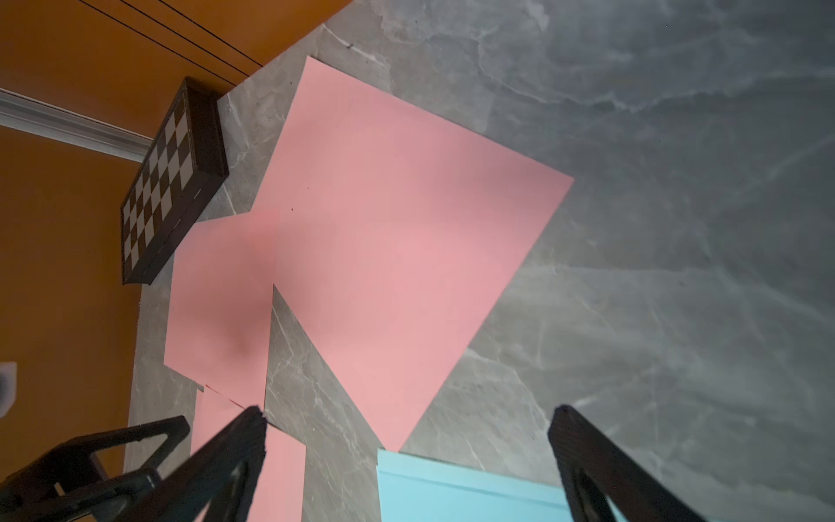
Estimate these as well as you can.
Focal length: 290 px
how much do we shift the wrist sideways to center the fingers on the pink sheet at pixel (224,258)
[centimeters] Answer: 24.7 centimeters left
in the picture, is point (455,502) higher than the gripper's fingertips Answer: no
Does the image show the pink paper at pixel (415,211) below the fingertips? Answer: no
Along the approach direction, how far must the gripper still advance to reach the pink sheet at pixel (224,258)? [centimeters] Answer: 28.1 centimeters
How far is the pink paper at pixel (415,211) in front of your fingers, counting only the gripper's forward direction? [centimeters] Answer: 15.0 centimeters
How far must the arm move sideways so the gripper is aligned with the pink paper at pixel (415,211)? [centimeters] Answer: 0.4 centimeters right
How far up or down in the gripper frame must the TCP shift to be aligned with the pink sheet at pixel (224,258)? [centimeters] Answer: 8.9 centimeters down
